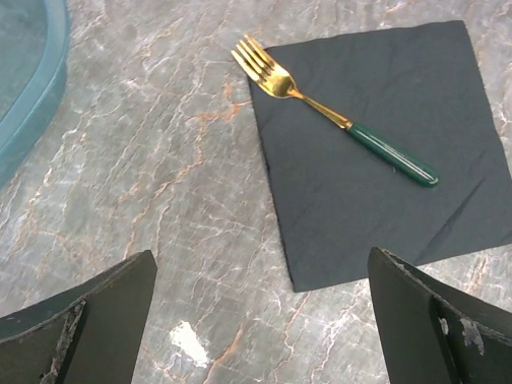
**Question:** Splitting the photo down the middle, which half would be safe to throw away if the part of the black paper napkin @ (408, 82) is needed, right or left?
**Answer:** left

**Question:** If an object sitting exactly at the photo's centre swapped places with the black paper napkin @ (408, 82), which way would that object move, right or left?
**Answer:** right

